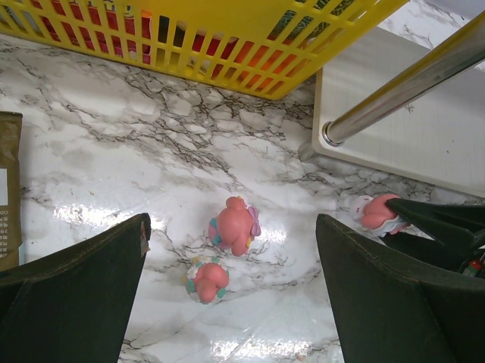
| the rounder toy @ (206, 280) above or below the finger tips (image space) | below |
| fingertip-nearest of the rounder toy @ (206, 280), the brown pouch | the rounder toy |
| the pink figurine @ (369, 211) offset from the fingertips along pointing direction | 3.5 inches |
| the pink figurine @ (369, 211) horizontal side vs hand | right |
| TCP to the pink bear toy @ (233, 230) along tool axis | 2.7 inches |
